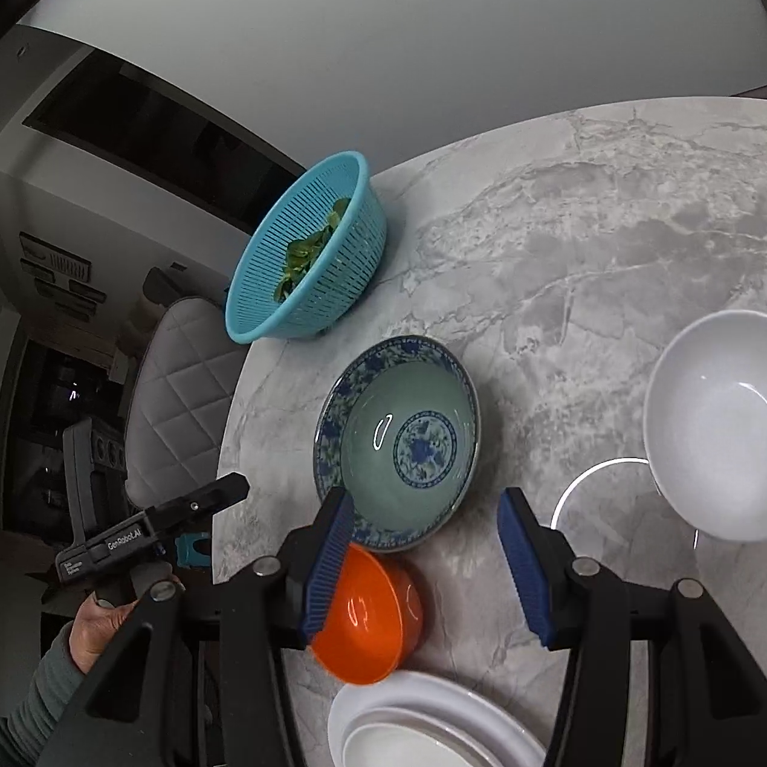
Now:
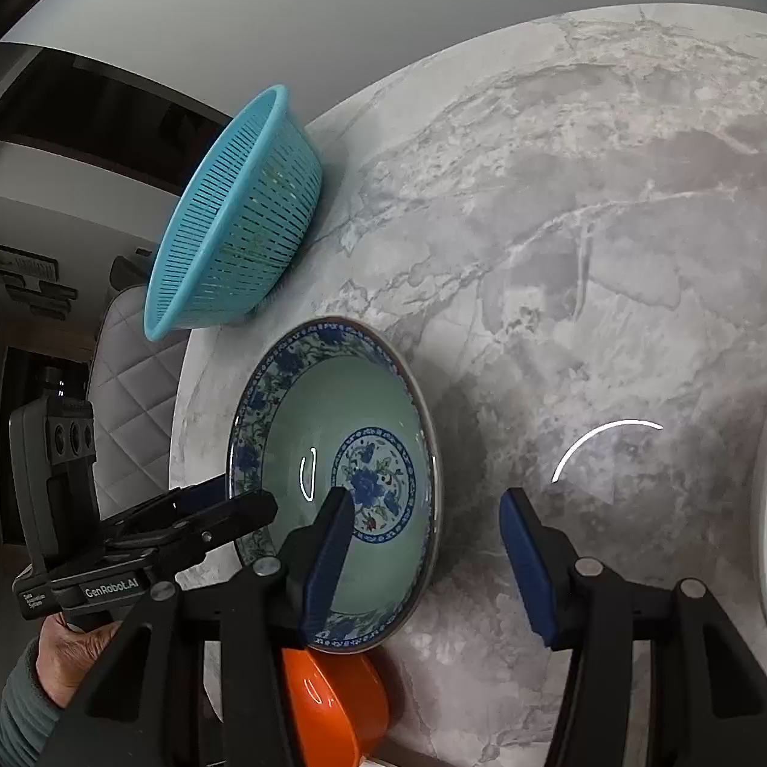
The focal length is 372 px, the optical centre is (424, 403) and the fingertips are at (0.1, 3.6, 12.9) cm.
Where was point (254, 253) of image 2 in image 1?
[339, 286]
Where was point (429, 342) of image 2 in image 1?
[468, 357]
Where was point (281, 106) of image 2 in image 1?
[365, 176]
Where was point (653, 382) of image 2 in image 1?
[604, 381]
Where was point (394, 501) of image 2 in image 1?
[441, 457]
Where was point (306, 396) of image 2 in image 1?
[382, 388]
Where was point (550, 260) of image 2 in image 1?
[547, 310]
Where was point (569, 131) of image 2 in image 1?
[567, 219]
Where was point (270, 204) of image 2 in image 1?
[355, 251]
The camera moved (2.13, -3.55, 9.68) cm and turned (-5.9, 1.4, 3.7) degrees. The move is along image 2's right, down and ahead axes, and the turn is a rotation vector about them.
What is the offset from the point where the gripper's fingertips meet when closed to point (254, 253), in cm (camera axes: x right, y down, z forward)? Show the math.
Match in image 1: (339, 286)
Lens distortion: too large to triangulate
Estimated depth ≈ 22.6 cm
Right of the camera ≈ -11.9 cm
Down from the camera ≈ -10.5 cm
Offset = (right, down, depth) - fingertips = (-11.9, -10.5, 22.6) - (0.1, 3.6, 12.9) = (-12.0, -14.1, 9.7) cm
Would the fingertips close on that exact spot? no
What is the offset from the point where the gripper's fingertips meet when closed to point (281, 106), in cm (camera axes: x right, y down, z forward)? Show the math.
Match in image 1: (365, 176)
Lens distortion: too large to triangulate
Estimated depth ≈ 18.0 cm
Right of the camera ≈ -9.9 cm
Down from the camera ≈ -20.4 cm
Offset = (right, down, depth) - fingertips = (-9.9, -20.4, 18.0) - (0.1, 3.6, 12.9) = (-10.0, -24.0, 5.1) cm
Would the fingertips close on that exact spot? no
